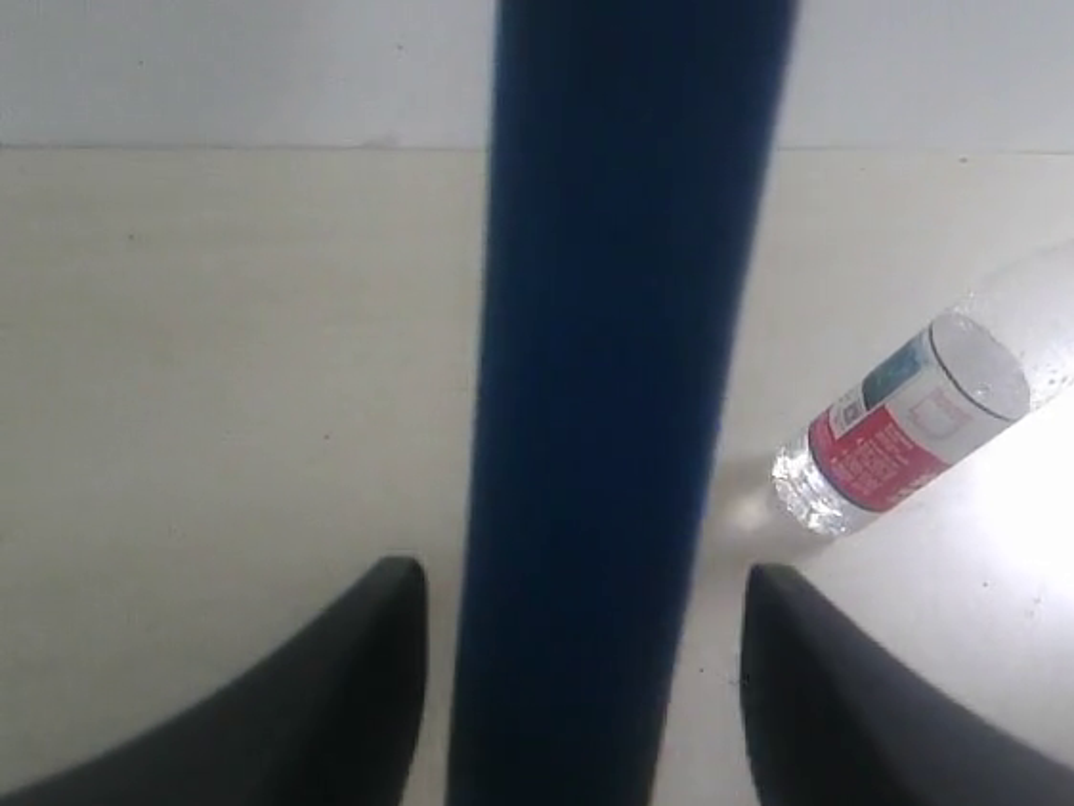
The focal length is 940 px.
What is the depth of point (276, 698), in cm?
8.0
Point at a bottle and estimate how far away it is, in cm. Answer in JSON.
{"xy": [1004, 352], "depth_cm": 41.6}
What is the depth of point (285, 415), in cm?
39.7
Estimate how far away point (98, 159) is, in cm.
42.6
